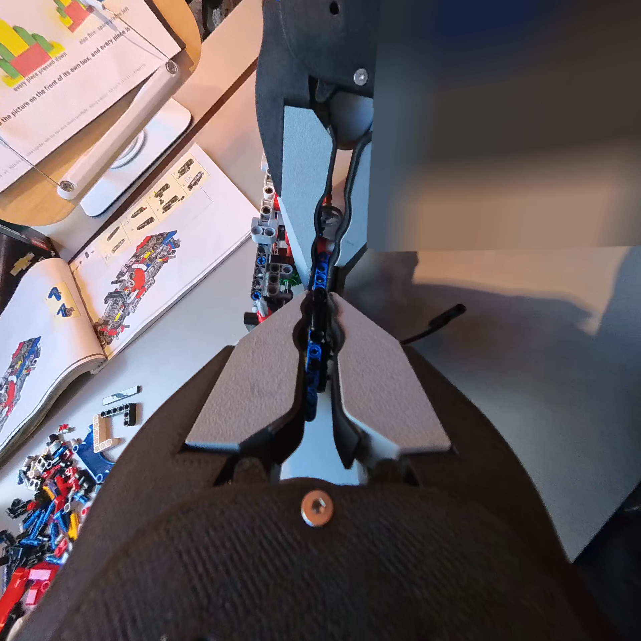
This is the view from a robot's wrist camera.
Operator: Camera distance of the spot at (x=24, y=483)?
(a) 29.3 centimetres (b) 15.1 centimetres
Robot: (a)
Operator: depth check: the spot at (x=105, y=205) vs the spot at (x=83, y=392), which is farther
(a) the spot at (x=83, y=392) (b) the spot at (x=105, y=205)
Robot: (b)
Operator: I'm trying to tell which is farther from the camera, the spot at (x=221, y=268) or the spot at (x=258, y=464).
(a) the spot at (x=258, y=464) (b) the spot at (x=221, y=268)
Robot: (b)
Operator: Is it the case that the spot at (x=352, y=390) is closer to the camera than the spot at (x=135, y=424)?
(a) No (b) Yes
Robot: (b)
